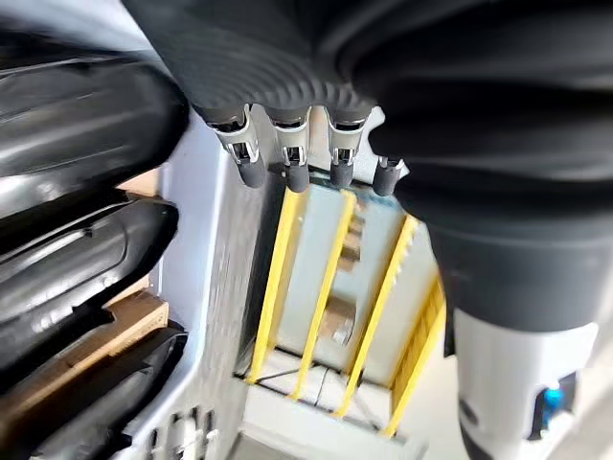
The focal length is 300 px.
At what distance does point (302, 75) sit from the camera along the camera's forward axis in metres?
0.076

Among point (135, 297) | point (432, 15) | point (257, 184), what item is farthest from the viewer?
point (135, 297)

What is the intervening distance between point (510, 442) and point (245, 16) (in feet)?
0.345

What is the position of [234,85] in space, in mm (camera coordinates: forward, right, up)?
(85, -22, 46)

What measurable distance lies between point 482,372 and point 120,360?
1.783 feet

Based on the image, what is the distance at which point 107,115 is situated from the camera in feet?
1.190

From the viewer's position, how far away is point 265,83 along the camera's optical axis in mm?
81

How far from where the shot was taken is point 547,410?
0.061 metres

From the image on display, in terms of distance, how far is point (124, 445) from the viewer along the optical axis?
478 millimetres

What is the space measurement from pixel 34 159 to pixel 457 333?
0.433 meters

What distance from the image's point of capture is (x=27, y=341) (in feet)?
1.171

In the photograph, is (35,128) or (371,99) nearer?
(371,99)

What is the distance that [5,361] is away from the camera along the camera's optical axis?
332 mm

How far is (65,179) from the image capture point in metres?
0.355

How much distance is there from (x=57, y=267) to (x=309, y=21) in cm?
45.2

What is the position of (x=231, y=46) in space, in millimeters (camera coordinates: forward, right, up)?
(70, -19, 47)

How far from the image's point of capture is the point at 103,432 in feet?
1.458

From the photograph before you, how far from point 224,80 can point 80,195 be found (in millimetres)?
396

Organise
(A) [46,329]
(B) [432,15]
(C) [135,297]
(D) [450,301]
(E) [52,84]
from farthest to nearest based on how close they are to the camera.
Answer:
(C) [135,297] → (A) [46,329] → (E) [52,84] → (D) [450,301] → (B) [432,15]

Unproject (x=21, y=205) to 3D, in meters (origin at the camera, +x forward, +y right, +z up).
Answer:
(0.324, -0.316, 0.046)

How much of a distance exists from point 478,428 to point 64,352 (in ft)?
1.578

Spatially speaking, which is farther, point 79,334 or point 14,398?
point 79,334

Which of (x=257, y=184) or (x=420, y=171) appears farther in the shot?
(x=257, y=184)
